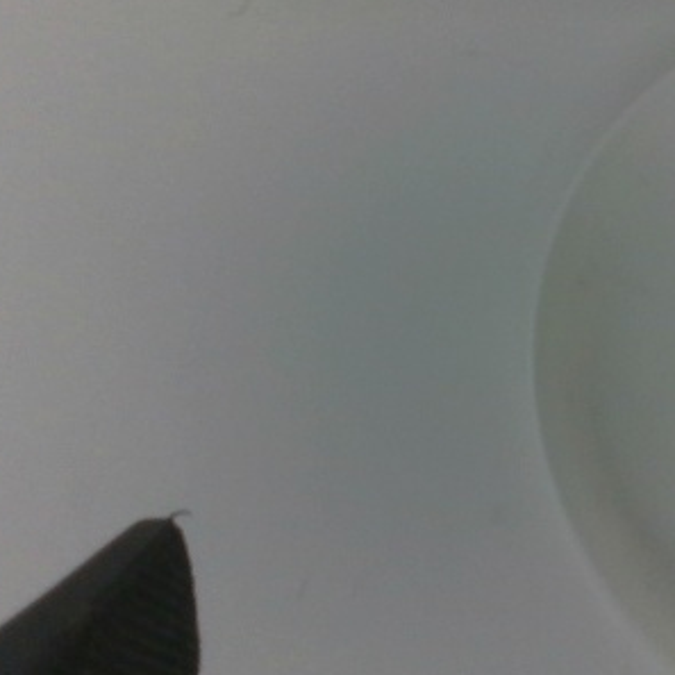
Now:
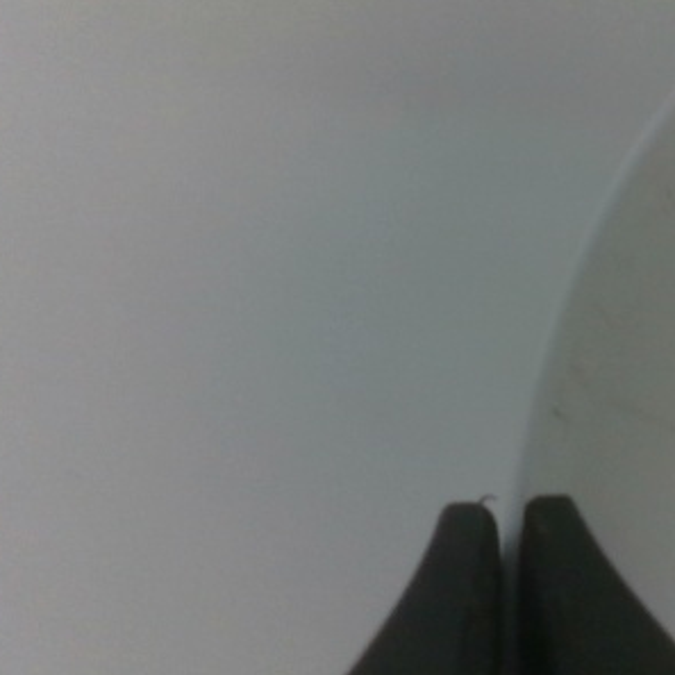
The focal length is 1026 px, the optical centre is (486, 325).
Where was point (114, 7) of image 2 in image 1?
out of view
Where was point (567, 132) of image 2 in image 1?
[615, 26]
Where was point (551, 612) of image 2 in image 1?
on the gripper
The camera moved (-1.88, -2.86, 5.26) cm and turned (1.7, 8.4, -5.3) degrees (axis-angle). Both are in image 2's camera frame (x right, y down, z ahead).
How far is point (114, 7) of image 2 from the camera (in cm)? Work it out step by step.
In image 1: out of view, so can't triangulate
Depth by eye ≈ 23.4 cm
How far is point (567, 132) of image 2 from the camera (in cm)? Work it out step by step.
In image 1: (615, 26)
Lens distortion: small
With the camera's turn undone = (615, 26) rotated by (-1.7, -8.4, 5.3) degrees = (489, 67)
Parallax in x = 489 - 567 = -78 px
Pixels from centre = 489 - 486 = 3 px
Depth = (focal length × move right - pixels from centre × move ahead) / parallax = (1026 × (-1.88) - 3 × 5.26) / (-78) = (-1928.88 - 15.78) / (-78) = -1944.66 / (-78) = 24.9 cm
